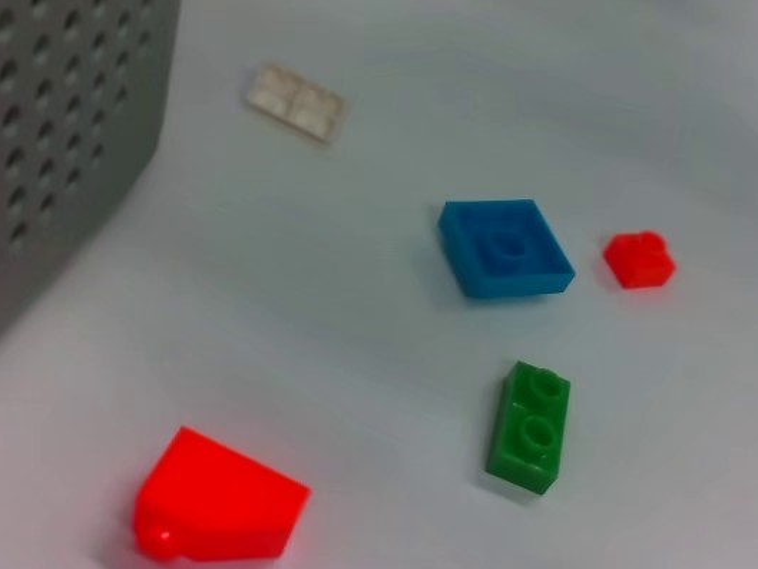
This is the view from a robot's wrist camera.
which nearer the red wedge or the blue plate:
The red wedge.
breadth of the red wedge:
2.4 centimetres.
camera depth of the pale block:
29.1 centimetres.
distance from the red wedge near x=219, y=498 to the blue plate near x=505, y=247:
12.4 centimetres.
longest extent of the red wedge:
3.3 centimetres.
